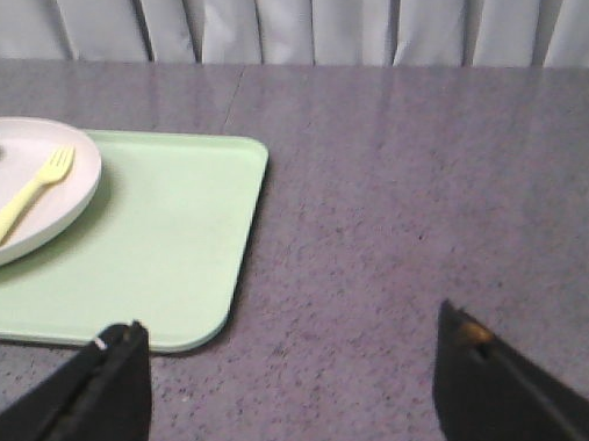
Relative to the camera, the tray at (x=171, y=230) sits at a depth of 45.9 centimetres.
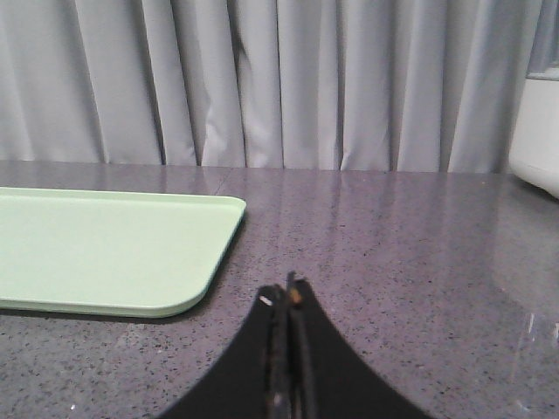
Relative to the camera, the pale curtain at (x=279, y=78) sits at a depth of 71.9 centimetres.
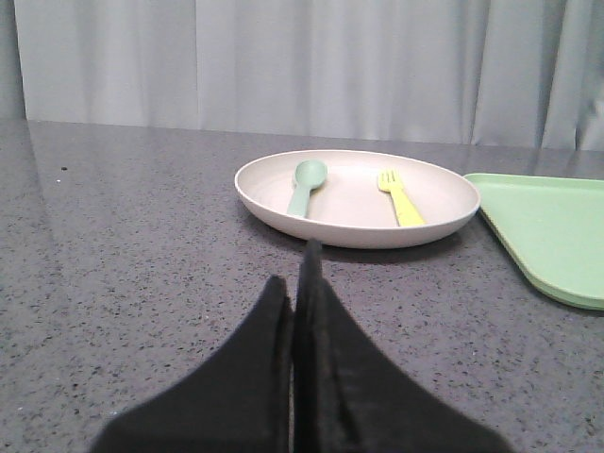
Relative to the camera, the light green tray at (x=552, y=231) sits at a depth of 41.8 centimetres.
